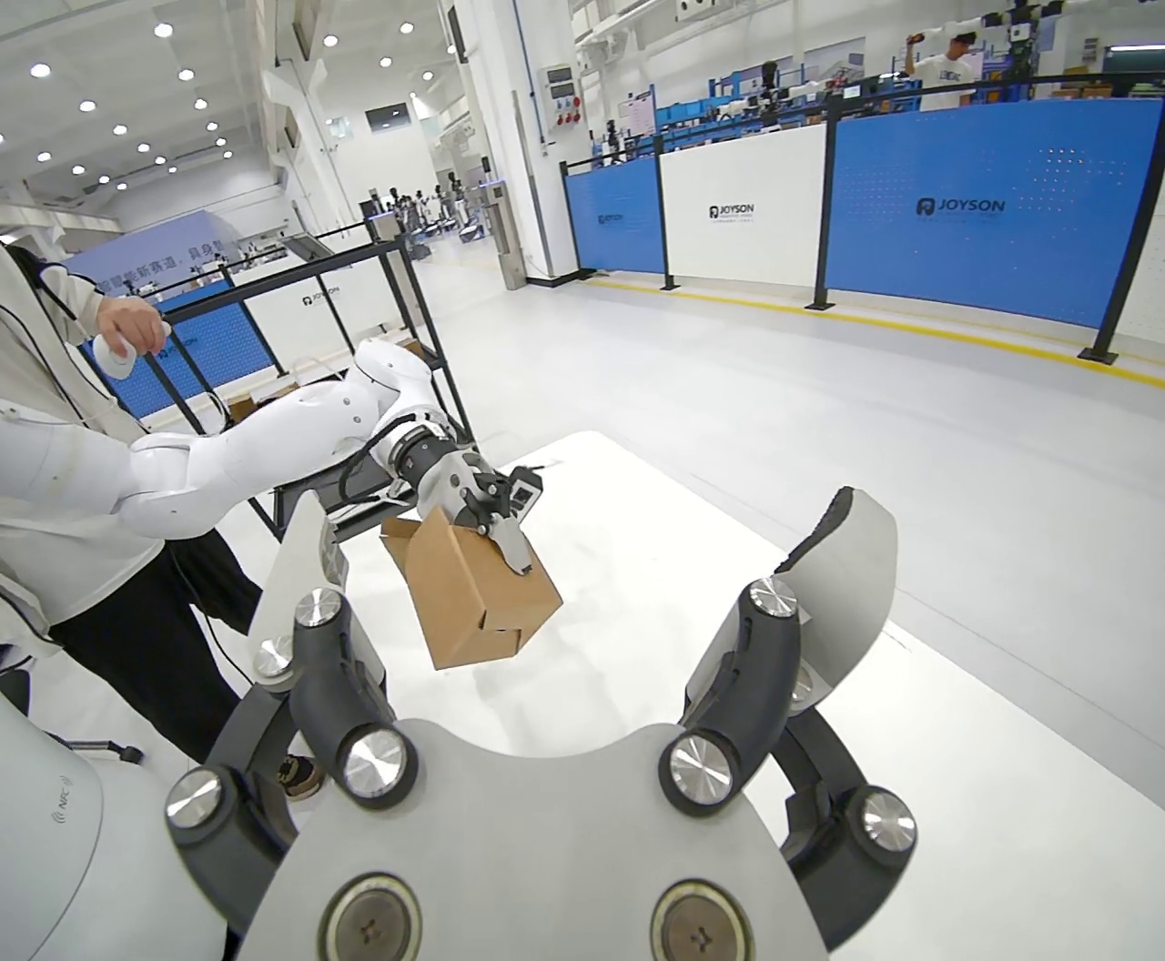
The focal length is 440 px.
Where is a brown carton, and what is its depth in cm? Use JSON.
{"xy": [479, 612], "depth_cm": 29.8}
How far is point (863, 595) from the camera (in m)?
0.081
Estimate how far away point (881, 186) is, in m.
2.228
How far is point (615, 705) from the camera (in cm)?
45.7
